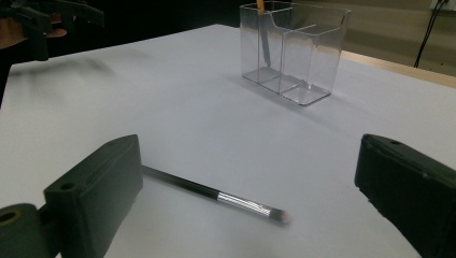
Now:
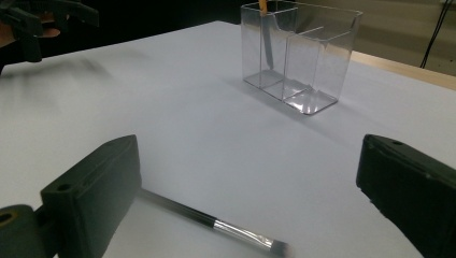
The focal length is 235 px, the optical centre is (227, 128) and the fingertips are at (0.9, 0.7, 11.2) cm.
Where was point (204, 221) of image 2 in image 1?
[208, 194]
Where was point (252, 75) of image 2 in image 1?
[250, 72]
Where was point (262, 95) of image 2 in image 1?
[260, 89]
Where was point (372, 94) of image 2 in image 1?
[363, 87]
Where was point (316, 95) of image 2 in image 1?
[310, 88]
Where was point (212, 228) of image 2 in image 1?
[216, 200]
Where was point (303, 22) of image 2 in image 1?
[298, 22]
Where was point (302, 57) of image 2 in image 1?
[297, 55]
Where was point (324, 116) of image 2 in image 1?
[318, 107]
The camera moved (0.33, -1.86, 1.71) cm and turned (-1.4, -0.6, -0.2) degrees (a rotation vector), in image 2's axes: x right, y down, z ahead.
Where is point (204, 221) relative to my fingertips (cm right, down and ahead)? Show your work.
Match in image 1: (208, 194)
Lens distortion: small
Without the rotation = (208, 194) rotated by (1.4, 0.6, 0.2) degrees = (210, 188)
Parallax in y = 188 - 221 = -33 px
Pixels from centre = 188 - 128 = 60 px
Depth = (focal length · move down - pixels from centre · move ahead) / parallax = (235 · (-1.86) - 60 · 1.71) / (-33) = (-437.1 - 102.6) / (-33) = -539.7 / (-33) = 16.4 cm
Right of the camera = (x - centre x) · depth / focal length = (204 - 227) · 16.4 / 235 = -1.6 cm
Down from the camera = (y - centre y) · depth / focal length = (221 - 128) · 16.4 / 235 = 6.5 cm
Offset = (right, down, depth) - fingertips = (-1.6, 6.5, 16.4) - (0.9, 0.7, 11.2) = (-2.5, 5.8, 5.2) cm
Between the fingers? no
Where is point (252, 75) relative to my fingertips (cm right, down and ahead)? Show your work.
Match in image 1: (250, 72)
Lens distortion: small
Without the rotation = (250, 72) rotated by (1.4, 0.6, 0.2) degrees = (253, 66)
Parallax in y = 66 - 75 = -9 px, too small to triangulate
Depth ≈ 32.2 cm
Right of the camera = (x - centre x) · depth / focal length = (252 - 227) · 32.2 / 235 = 3.4 cm
Down from the camera = (y - centre y) · depth / focal length = (75 - 128) · 32.2 / 235 = -7.3 cm
Offset = (right, down, depth) - fingertips = (3.4, -7.3, 32.2) - (0.9, 0.7, 11.2) = (2.5, -8.0, 21.0) cm
Between the fingers? no
